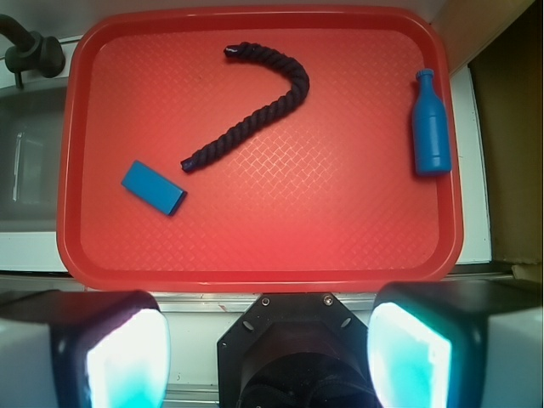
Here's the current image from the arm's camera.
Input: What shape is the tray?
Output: It is a rectangle with rounded corners.
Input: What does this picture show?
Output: A red tray seen from above holds a dark twisted rope, a blue block and a blue bottle, with parts of a gripper along the bottom edge.
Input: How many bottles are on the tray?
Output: Just one
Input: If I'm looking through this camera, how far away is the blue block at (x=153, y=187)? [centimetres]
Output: 29.5 cm
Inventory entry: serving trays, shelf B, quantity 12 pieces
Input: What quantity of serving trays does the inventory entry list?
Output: 12 pieces
